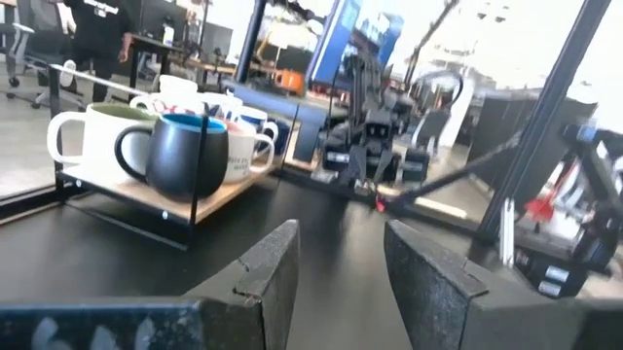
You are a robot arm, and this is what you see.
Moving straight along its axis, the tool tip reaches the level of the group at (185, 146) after 266 millimetres.
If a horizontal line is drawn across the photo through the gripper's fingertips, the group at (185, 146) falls above it.
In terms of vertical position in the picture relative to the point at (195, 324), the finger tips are further up.
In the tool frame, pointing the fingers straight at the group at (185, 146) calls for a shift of 164 millimetres to the left and 36 millimetres down.
